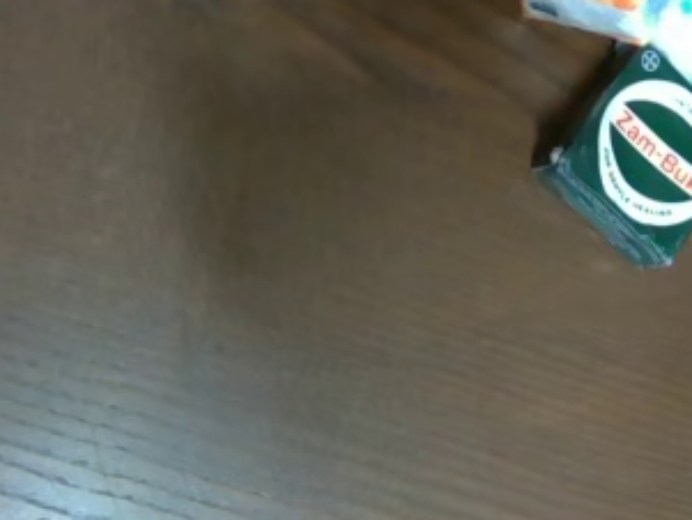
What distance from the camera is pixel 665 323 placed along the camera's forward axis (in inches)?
11.87

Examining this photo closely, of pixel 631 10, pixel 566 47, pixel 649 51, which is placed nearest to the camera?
pixel 631 10

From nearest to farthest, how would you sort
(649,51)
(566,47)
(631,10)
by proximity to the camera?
(631,10) < (649,51) < (566,47)

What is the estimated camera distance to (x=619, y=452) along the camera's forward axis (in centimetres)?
29.5

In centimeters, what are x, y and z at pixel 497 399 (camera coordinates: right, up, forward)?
(6.0, -5.5, 28.7)

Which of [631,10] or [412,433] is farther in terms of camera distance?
[412,433]

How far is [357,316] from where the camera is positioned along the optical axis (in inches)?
11.01

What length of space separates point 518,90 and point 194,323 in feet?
0.502

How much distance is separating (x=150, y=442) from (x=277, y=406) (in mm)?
45

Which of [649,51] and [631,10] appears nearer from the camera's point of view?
[631,10]

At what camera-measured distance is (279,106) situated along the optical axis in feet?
0.914

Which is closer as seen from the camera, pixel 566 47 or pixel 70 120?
pixel 70 120

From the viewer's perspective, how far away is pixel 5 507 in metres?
0.256

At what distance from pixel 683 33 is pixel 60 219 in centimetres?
23.6

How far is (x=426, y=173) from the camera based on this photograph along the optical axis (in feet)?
0.941

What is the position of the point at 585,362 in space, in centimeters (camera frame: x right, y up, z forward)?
(9.8, -4.2, 29.4)

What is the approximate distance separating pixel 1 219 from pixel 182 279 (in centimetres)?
6.1

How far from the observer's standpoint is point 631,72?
27.6cm

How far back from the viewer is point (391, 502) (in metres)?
0.279

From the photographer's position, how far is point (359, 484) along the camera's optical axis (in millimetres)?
277

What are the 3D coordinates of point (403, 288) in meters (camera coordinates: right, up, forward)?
(0.022, -0.011, 0.283)

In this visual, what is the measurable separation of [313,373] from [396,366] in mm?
31

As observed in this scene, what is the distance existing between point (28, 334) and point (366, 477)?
0.128 m
